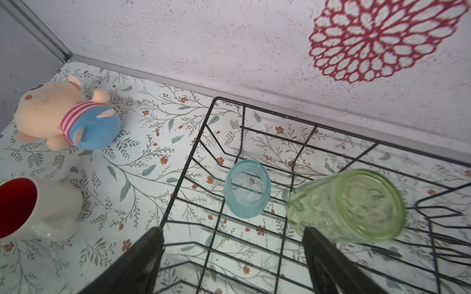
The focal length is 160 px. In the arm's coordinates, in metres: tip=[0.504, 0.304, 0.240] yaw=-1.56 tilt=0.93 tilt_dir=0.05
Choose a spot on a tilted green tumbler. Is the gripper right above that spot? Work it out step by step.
Tilted green tumbler: at (351, 205)
Where the gripper would land: (238, 232)
Offset right in the picture: about 0.106 m
Offset up in the picture: about 0.021 m
Picture right, in the arm's axes = (cos(yaw), sin(yaw)) = (cos(-1.56), sin(-1.56)) = (0.011, -1.000)
Picture up, in the arm's axes = (-sin(yaw), cos(yaw)) = (1.000, 0.011)
Move = offset right * picture right + offset up * picture up = 0.106 * (0.011, -1.000) + 0.021 * (1.000, 0.011) = (0.022, -0.106) m
Goal = tip + move = (0.504, 0.304) + (0.022, -0.106) = (0.526, 0.198) m
Length of the move = sqrt(0.022^2 + (-0.106)^2) = 0.108 m
Lined up (within 0.02 m)? 0.108 >= 0.02, so no
